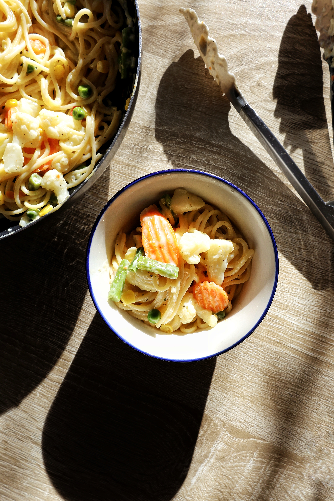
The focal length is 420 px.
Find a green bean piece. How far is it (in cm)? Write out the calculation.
Position in the image: (128, 52)
Edge pixels: (126, 77), (129, 26)
Size in the image = sqrt((129 - 126)^2 + (77 - 26)^2) = 51 px
Physical size ≈ 4.2 cm
Depth = focal length * physical size / size in the image = 420 * 4.2 / 51 = 34.6 cm
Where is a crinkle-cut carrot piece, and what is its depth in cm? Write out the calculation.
Position in the image: (158, 237)
Edge pixels: (147, 208), (170, 263)
Size in the image = sqrt((170 - 147)^2 + (263 - 208)^2) = 60 px
Physical size ≈ 4.8 cm
Depth = focal length * physical size / size in the image = 420 * 4.8 / 60 = 33.6 cm
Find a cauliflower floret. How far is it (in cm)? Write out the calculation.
Position in the image: (218, 259)
Edge pixels: (215, 283), (221, 240)
Size in the image = sqrt((221 - 215)^2 + (283 - 240)^2) = 43 px
Physical size ≈ 3.5 cm
Depth = focal length * physical size / size in the image = 420 * 3.5 / 43 = 34.2 cm
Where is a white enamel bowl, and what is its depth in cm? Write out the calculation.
Position in the image: (250, 291)
Edge pixels: (120, 190), (245, 337)
Size in the image = sqrt((245 - 120)^2 + (337 - 190)^2) = 193 px
Physical size ≈ 15.4 cm
Depth = focal length * physical size / size in the image = 420 * 15.4 / 193 = 33.5 cm
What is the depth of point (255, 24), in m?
0.41
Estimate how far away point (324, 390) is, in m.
0.40
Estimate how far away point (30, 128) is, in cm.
33.3
